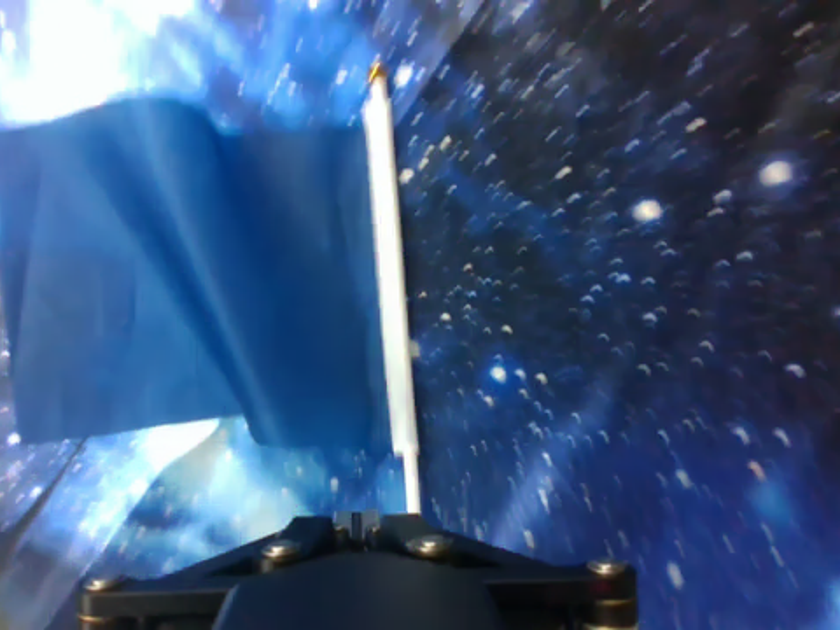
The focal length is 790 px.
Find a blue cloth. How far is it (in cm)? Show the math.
Pixel: (184, 230)
Opposite edges: (3, 293), (373, 264)
Apparent span = √((373 − 3)² + (293 − 264)²) = 371 px
Real span ≈ 15.7 cm
Depth = focal length × real span / apparent span = 790 × 15.7 / 371 = 33.4 cm
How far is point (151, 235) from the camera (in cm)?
32.2
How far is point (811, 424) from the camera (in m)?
0.315
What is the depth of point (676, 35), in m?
0.326
